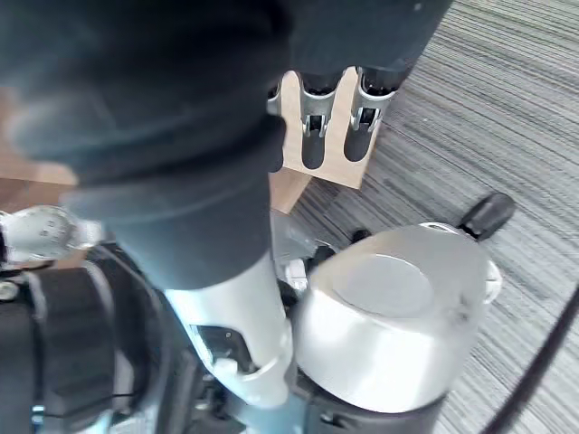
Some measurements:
(1) Distance from camera: which is greater, pixel x=531, y=323 or pixel x=98, y=51?
Solution: pixel x=531, y=323
(2) in the picture how much farther away pixel x=439, y=49 is than pixel x=206, y=325
Give it in cm. Number only.
Solution: 61.8
(3) please estimate depth for pixel x=92, y=293
Give it in cm. Number only.
Solution: 10.9
(4) Kindly provide the distance between pixel x=419, y=331 and pixel x=531, y=323. Give it in cm. Number only.
Solution: 70.7
(5) What is the depth value of pixel x=100, y=333 in cm? Number only.
Solution: 10.4
(6) Give an estimate of the distance between pixel x=98, y=51 and pixel x=92, y=293. Give it in cm. Number only.
Solution: 10.5
(7) What's the camera's distance to pixel x=419, y=331 in cm? Number only.
Solution: 9.6
